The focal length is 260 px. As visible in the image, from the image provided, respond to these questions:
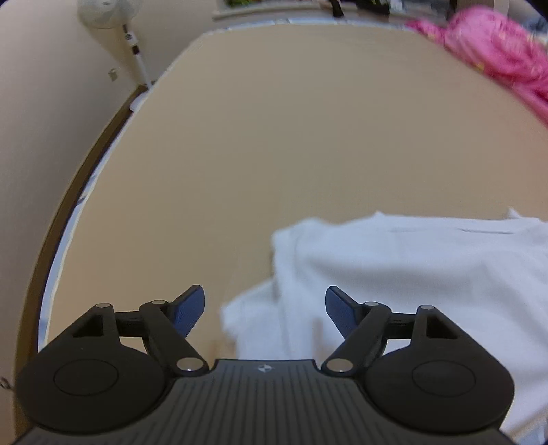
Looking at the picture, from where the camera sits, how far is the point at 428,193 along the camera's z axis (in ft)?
0.97

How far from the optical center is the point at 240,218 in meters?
0.31

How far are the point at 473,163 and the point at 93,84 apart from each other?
1944 millimetres

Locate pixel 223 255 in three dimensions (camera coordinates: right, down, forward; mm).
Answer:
(-53, 29, 282)

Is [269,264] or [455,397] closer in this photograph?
[455,397]

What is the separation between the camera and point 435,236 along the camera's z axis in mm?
245

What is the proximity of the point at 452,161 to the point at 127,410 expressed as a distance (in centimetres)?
46.5

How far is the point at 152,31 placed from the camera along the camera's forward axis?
1.23 m

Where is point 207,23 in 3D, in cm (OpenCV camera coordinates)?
(-42.9, -140.9, 127.3)

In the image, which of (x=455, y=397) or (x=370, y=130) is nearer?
(x=455, y=397)

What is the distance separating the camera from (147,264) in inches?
11.24

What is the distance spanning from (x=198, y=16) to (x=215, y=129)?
1.55 m

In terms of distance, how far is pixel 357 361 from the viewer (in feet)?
0.20

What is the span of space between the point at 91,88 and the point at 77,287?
5.338 feet

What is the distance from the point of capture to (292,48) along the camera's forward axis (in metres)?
0.67

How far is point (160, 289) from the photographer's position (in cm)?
26.6

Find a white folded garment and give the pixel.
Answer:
(410,274)

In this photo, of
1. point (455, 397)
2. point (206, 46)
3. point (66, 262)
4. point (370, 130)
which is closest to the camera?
point (455, 397)
